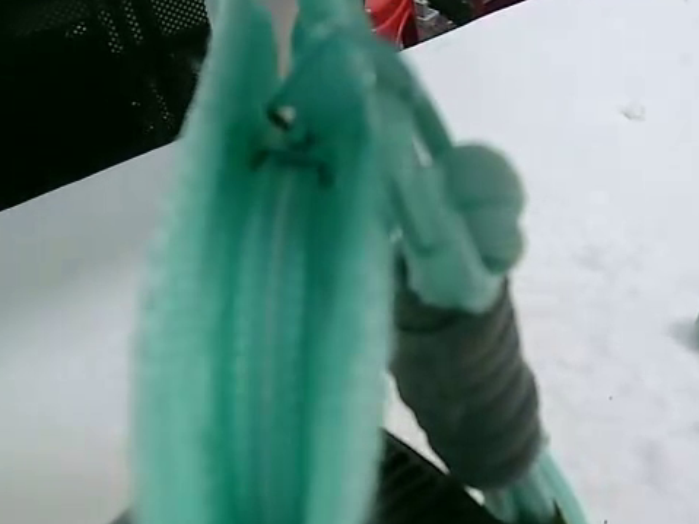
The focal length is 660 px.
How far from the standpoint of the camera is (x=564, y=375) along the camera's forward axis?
0.285 meters

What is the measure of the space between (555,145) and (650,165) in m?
0.053

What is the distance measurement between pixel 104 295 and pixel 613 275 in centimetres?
25.9

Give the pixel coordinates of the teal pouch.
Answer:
(261, 372)

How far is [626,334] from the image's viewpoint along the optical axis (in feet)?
0.971

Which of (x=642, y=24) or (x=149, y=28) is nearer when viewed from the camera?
(x=642, y=24)

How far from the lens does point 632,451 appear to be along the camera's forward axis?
258 mm

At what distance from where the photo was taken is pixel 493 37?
1.618 feet

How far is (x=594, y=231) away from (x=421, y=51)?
0.706ft

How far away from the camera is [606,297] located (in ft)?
1.023

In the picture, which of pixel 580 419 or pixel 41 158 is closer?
pixel 580 419

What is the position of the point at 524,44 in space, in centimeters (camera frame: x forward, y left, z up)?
(48.1, -12.5, 15.6)

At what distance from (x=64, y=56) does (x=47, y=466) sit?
437 mm

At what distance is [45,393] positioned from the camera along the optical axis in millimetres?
312

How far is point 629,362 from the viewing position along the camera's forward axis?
0.286 metres

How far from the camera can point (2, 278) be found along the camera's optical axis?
0.364 metres

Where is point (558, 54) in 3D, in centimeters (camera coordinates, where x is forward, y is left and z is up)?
(46.4, -14.4, 14.3)
